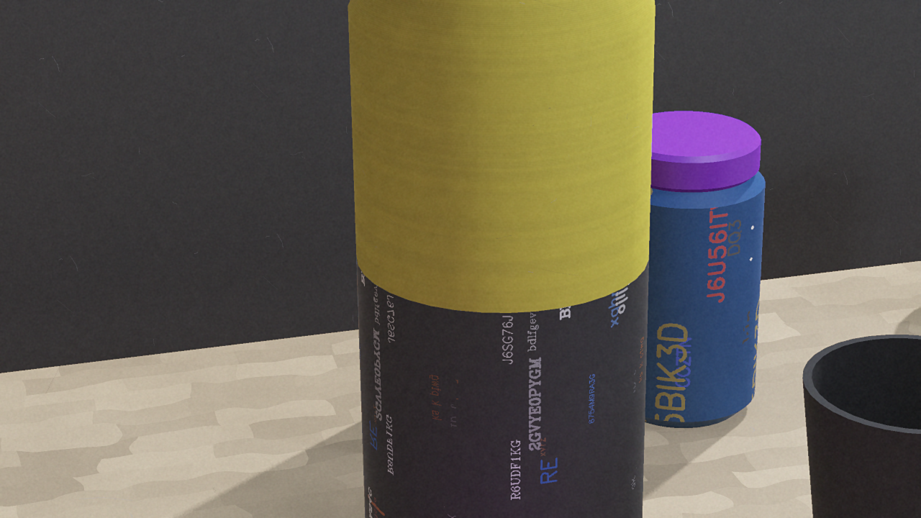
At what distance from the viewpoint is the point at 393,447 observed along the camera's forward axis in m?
0.62

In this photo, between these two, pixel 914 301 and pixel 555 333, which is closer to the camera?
pixel 555 333

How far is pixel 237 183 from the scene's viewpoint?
1.02 meters

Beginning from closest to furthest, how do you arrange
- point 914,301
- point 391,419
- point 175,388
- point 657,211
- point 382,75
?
point 382,75, point 391,419, point 657,211, point 175,388, point 914,301

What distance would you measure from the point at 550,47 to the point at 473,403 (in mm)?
108

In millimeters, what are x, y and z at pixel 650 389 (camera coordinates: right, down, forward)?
(77, 53, 844)

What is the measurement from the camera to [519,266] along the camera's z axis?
0.58 m

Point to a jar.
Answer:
[703, 268]

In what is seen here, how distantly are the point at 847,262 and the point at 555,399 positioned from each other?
561 millimetres

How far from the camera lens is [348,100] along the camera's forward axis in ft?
3.35

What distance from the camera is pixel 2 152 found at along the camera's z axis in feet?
3.23

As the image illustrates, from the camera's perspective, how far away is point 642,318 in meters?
0.62

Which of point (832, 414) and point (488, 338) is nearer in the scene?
point (488, 338)

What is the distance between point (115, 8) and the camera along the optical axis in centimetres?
97.2

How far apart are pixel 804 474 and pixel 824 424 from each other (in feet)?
0.49

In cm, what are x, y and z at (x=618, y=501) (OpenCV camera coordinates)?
(4.8, 7.3, 63.0)

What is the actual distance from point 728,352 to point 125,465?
0.806ft

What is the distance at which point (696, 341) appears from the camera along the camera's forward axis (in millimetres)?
832
